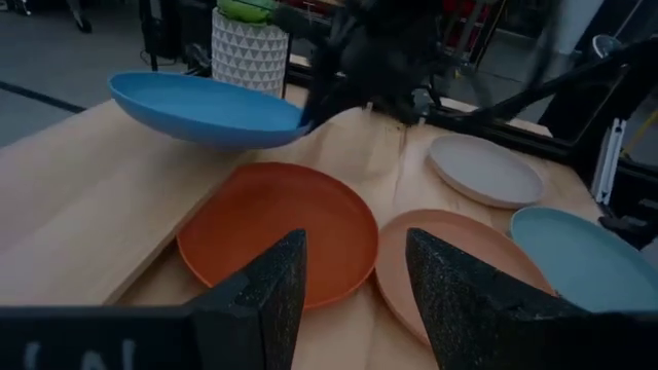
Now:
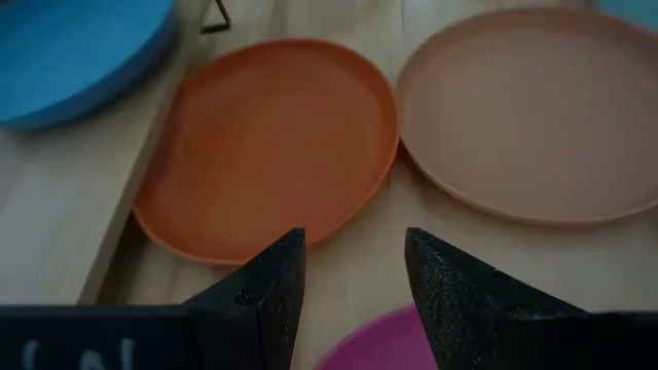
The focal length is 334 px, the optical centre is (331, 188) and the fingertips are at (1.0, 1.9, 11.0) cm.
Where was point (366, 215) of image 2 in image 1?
[334, 308]
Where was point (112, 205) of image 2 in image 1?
[170, 225]
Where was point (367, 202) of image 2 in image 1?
[341, 299]
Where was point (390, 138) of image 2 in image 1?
[368, 263]
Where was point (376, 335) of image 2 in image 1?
out of view
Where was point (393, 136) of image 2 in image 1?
[371, 262]
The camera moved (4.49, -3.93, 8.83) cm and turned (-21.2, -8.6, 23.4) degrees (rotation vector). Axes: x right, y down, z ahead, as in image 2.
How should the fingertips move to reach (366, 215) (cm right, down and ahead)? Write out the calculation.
In image 1: (334, 308)
Lens distortion: small
Corrected for the turn = (334, 308) rotated by (21.2, 8.6, -23.4) degrees = (404, 163)
Disparity in y = 163 - 215 = -52 px
Pixels from centre = 163 - 188 = -25 px
Depth = (focal length × move down - pixels from centre × move ahead) / disparity = (334 × (-3.93) - (-25) × 8.83) / (-52) = (-1312.62 - (-220.75)) / (-52) = -1091.87 / (-52) = 21.0 cm
Right of the camera = (x - centre x) × depth / focal length = (366 - 331) × 21.0 / 334 = 2.2 cm
Down from the camera = (y - centre y) × depth / focal length = (215 - 188) × 21.0 / 334 = 1.7 cm
From the fingertips = (right, down, depth) - fingertips = (2.2, 1.7, 21.0) - (1.0, 1.9, 11.0) = (1.2, -0.2, 10.0) cm
Is that point where the fingertips would close? no
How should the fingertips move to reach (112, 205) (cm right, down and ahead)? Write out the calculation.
In image 1: (170, 225)
Lens distortion: small
Corrected for the turn = (170, 225) rotated by (21.2, 8.6, -23.4) degrees = (229, 153)
Disparity in x = 229 - 112 = 117 px
Pixels from centre = 229 - 331 = -102 px
Depth = (focal length × move right - pixels from centre × move ahead) / disparity = (334 × 4.49 - (-102) × 8.83) / 117 = (1499.66 - (-900.66)) / 117 = 2400.32 / 117 = 20.5 cm
Right of the camera ≈ -13.6 cm
Down from the camera ≈ 1.0 cm
From the fingertips = (right, down, depth) - fingertips = (-13.6, 1.0, 20.5) - (1.0, 1.9, 11.0) = (-14.6, -0.9, 9.5) cm
Is that point where the fingertips would close? no
